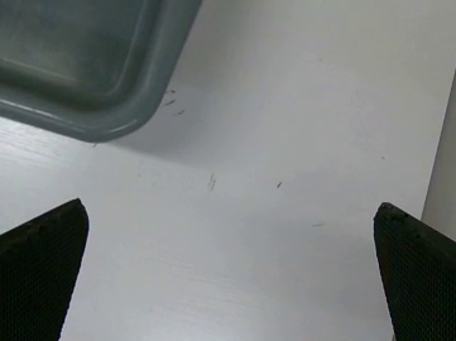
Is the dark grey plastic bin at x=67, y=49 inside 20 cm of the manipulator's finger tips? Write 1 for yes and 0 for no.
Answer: 0
